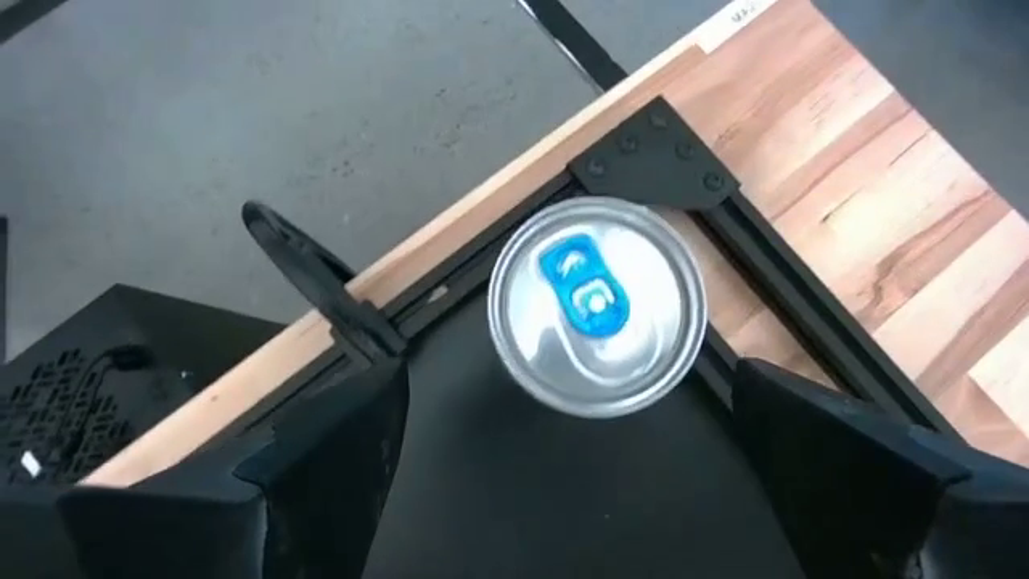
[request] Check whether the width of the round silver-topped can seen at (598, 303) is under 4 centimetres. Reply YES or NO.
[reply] NO.
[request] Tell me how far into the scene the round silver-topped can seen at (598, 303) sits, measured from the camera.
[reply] Estimated at 4.9 inches.
